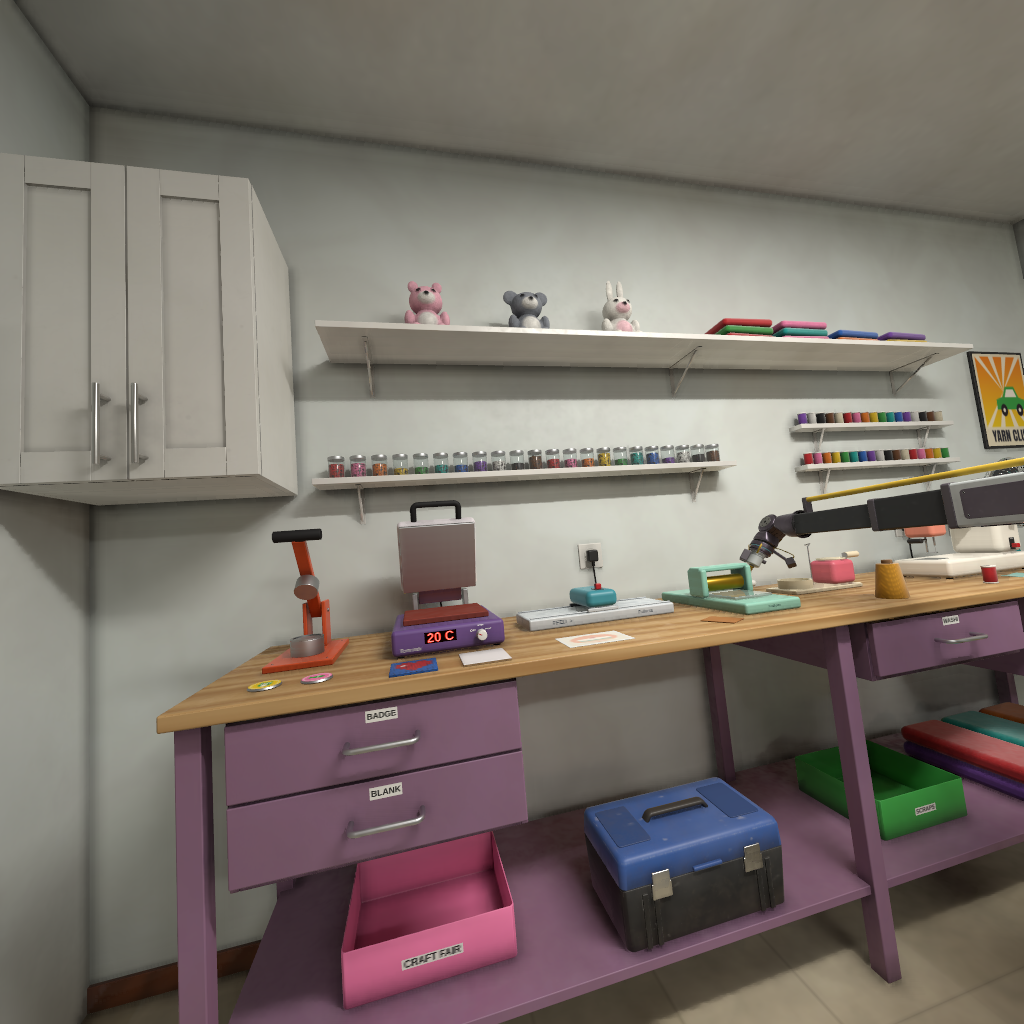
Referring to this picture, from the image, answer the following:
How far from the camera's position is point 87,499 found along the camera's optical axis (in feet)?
3.509

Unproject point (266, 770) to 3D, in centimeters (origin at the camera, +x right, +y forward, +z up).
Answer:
(-41.0, 71.5, -43.2)

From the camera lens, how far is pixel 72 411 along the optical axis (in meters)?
0.898

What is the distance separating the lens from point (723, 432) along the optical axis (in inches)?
64.51

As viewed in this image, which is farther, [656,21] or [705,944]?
[656,21]

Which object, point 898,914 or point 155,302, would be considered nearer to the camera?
point 155,302

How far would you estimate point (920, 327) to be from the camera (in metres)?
1.934

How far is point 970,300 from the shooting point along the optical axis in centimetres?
202.7

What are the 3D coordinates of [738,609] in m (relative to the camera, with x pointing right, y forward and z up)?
(0.577, 1.089, -0.248)

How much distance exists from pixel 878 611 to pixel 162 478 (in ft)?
5.429

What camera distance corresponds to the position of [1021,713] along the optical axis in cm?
152.0

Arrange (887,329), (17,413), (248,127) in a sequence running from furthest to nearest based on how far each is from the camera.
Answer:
(887,329) > (248,127) > (17,413)

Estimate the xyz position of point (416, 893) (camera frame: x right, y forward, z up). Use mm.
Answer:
(-238, 1067, -952)

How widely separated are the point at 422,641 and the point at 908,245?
2.730 metres

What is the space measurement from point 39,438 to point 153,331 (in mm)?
313

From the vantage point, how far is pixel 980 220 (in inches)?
82.73

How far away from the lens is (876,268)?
191.1 centimetres

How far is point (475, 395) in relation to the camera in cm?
143.4

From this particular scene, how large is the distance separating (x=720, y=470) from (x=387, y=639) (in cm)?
131.5

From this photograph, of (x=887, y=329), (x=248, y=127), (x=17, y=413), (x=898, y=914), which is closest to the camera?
(x=17, y=413)

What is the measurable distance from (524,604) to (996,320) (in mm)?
2672

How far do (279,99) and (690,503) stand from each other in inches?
72.49

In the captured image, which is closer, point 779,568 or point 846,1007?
point 846,1007
